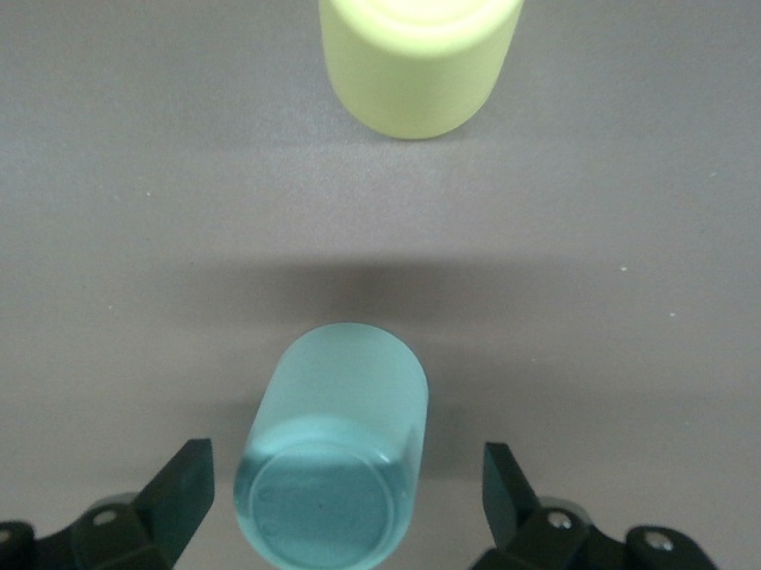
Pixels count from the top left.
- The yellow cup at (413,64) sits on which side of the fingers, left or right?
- The yellow cup at (413,64)? right.
